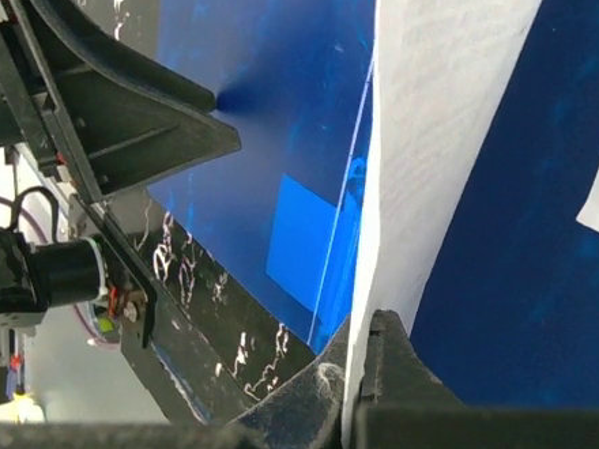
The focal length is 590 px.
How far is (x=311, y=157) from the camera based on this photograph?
0.345 metres

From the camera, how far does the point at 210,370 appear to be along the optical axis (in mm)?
492

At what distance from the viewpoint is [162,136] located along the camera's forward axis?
324mm

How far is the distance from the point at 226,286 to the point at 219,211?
5.5 cm

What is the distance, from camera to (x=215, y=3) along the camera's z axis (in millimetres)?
406

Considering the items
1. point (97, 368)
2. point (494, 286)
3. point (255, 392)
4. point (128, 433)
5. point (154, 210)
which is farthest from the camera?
point (97, 368)

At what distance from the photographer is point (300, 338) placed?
14.79 inches

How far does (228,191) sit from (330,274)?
11.6cm

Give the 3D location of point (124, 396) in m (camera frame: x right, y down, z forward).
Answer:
(-0.183, 0.185, 0.660)

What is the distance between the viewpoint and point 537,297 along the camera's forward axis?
233mm

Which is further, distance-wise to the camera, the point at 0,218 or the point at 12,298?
the point at 0,218

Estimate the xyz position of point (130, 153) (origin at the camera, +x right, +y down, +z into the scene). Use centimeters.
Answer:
(-8.4, -3.6, 32.1)

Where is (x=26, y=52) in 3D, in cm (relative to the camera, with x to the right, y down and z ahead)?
(-12.7, -8.1, 30.9)

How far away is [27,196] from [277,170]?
1.742ft

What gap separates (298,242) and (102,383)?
45.0 cm

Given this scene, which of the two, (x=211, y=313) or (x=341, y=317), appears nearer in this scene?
(x=341, y=317)

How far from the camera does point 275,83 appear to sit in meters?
0.363

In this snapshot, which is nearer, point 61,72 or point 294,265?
point 61,72

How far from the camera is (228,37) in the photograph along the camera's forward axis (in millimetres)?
399

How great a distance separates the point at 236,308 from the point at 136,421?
0.275 meters

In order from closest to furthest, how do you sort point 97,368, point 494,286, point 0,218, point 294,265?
point 494,286
point 294,265
point 97,368
point 0,218

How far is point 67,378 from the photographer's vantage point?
0.834m

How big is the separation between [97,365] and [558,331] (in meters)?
0.607
